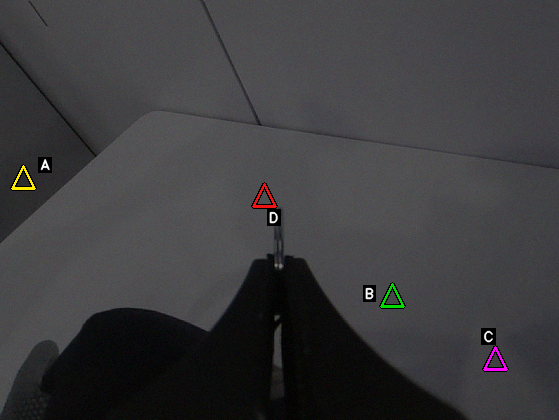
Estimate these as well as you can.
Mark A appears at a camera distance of 106.9 centimeters.
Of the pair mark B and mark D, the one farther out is mark D.
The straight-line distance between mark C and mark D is 28.6 centimeters.
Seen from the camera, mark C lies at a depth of 29.6 centimeters.
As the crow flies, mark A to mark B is 102.8 centimeters.
